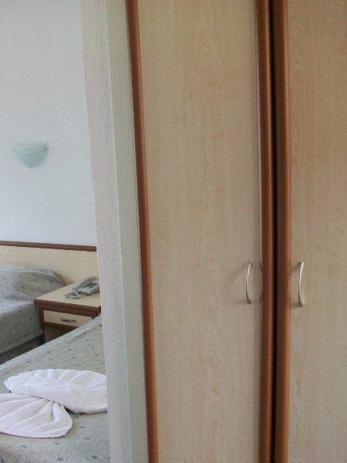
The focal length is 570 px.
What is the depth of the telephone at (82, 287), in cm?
368.9
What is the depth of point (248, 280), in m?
1.415
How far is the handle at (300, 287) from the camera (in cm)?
134.8
